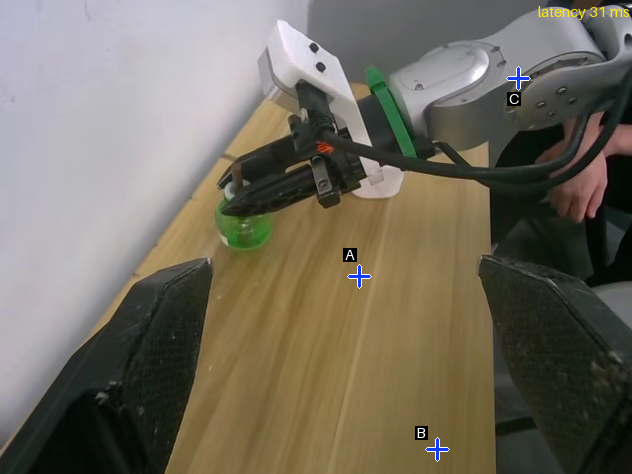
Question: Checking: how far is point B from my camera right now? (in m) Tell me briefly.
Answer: The range from the camera to point B is 0.227 m.

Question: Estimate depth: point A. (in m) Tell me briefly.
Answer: From the lens, point A is about 0.311 m away.

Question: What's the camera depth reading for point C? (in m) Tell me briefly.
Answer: From where the picture was taken, point C is about 0.205 m away.

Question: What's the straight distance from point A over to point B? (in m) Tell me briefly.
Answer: The distance of point A from point B is about 0.130 m.

